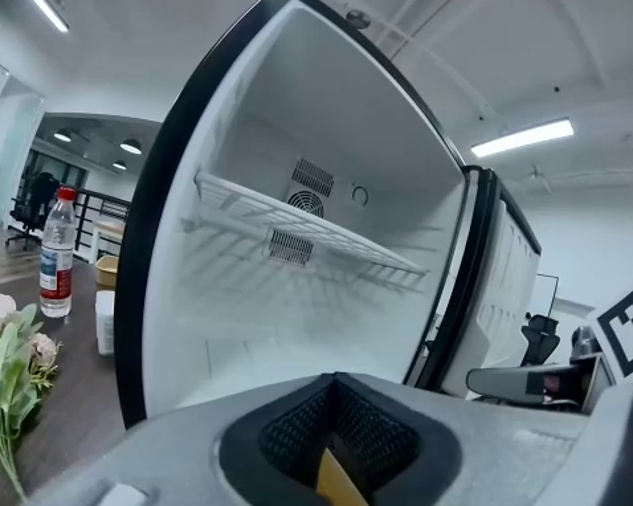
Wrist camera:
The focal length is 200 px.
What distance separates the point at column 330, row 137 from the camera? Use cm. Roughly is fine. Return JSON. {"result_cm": 35}
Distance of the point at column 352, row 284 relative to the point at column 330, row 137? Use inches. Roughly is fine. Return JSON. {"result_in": 13}
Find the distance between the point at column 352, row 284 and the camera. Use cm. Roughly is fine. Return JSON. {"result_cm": 47}
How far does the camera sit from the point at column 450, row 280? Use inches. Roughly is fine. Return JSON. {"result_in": 12}
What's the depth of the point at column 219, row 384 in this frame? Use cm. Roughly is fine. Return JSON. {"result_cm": 20}
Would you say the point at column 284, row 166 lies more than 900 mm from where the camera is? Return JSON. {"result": false}
